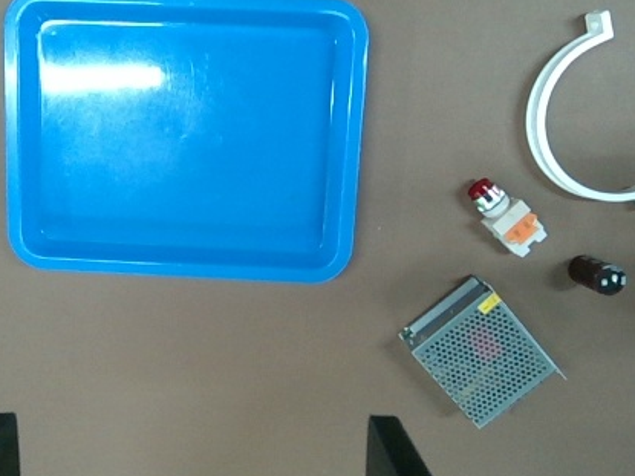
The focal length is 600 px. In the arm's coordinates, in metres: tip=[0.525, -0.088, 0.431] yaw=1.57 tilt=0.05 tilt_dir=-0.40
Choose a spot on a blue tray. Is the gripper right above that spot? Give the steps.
Blue tray: at (185, 124)
Spot straight below the gripper: (228, 227)
Gap right in the image ≈ -0.040 m
Gap up in the image ≈ 0.103 m
Image right, in the arm's axes = (cos(yaw), sin(yaw)) = (cos(1.57), sin(1.57)) = (0.001, 1.000)
Image up, in the arm's axes = (-sin(yaw), cos(yaw)) = (-1.000, 0.001)
Move = gap right * image right + gap up * image up = -0.040 * (0.001, 1.000) + 0.103 * (-1.000, 0.001) = (-0.103, -0.040) m
Target = tip + move = (0.525, -0.088) + (-0.103, -0.040) = (0.422, -0.128) m
Length of the move = sqrt((-0.103)^2 + (-0.040)^2) = 0.110 m
Lined up (within 0.02 m)? 0.110 >= 0.02, so no
